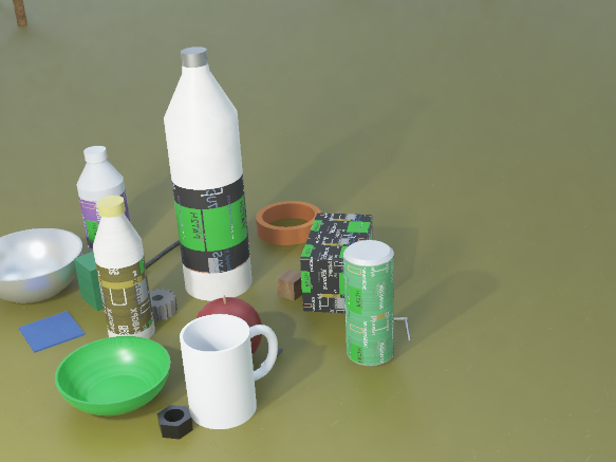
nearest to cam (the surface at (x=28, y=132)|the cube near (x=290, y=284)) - The cube near (x=290, y=284).
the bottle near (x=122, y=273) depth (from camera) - 1010mm.
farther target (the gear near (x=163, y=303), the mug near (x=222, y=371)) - The gear.
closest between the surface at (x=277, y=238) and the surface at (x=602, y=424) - The surface at (x=602, y=424).
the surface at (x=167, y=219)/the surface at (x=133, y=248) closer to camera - The surface at (x=133, y=248).
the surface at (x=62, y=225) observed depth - 1350mm.
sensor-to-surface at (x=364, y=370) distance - 992mm.
